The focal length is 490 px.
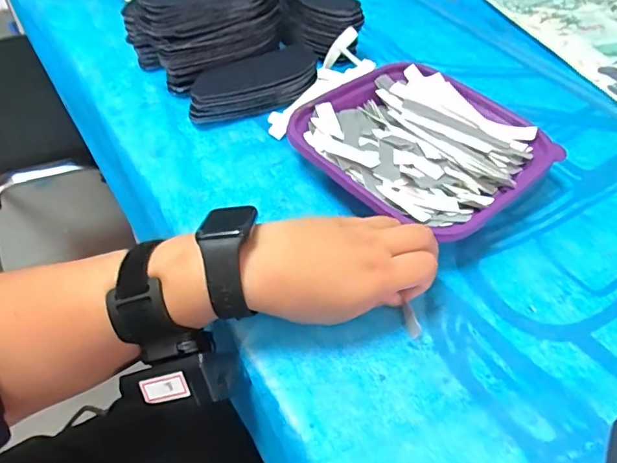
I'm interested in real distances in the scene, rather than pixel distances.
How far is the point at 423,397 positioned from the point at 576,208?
0.244 meters

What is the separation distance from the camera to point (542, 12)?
70.3 cm

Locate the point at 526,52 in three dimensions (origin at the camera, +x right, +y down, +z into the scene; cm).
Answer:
(28.0, -23.0, 62.6)

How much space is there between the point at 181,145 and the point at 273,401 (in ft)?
0.820

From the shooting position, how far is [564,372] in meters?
0.324

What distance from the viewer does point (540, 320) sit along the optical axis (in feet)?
1.150

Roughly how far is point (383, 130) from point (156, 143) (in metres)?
0.205

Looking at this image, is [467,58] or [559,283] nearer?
[559,283]

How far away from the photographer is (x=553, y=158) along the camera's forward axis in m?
0.415

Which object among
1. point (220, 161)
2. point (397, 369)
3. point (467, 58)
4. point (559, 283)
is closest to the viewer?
point (397, 369)

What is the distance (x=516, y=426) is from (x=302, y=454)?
131 mm

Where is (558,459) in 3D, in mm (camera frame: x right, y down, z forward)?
(147, 134, 286)

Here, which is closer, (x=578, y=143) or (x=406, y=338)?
(x=406, y=338)

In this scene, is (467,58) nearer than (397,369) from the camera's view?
No

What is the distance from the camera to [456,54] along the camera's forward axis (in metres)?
0.617

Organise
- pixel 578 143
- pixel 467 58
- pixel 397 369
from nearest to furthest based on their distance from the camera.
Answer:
pixel 397 369
pixel 578 143
pixel 467 58

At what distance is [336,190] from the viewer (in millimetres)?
416

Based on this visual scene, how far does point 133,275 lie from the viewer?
291mm

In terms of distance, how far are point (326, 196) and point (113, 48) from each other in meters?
0.314

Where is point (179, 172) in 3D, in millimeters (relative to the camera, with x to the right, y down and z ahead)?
(-111, -50, 418)

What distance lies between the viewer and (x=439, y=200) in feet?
1.248

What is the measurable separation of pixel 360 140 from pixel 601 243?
8.59 inches

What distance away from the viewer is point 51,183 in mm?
917
